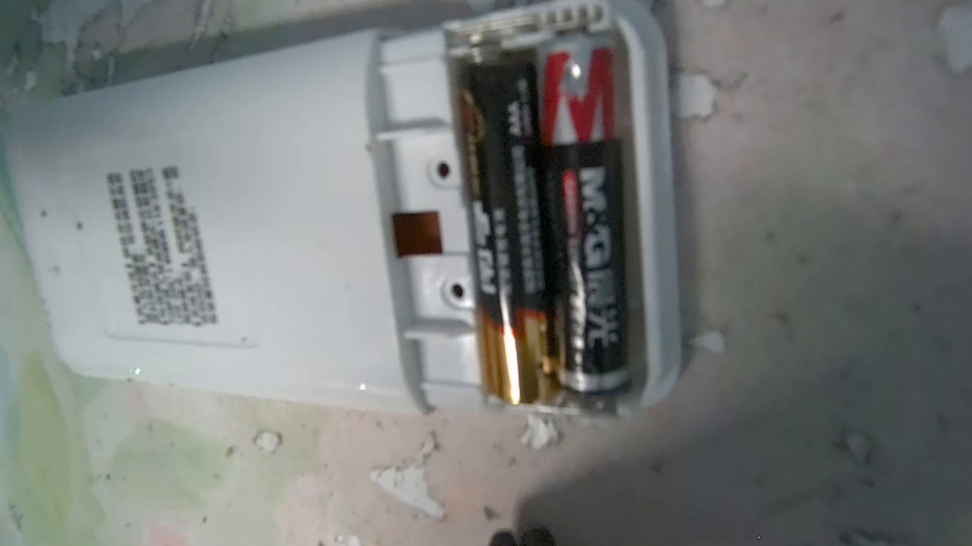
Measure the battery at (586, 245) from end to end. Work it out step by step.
Physical size ≈ 4.3 cm
Endpoints: (576, 35), (593, 393)
Size in the image = √((593 − 576)² + (393 − 35)²) = 358 px
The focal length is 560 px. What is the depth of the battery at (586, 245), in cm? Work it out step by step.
Depth = focal length × physical size ÷ size in the image = 560 × 4.3 ÷ 358 = 6.7 cm
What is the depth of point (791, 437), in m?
0.077
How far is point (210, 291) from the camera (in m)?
0.094
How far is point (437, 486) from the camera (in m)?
0.103
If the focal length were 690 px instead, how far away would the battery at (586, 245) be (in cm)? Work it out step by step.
Depth = focal length × physical size ÷ size in the image = 690 × 4.3 ÷ 358 = 8.3 cm
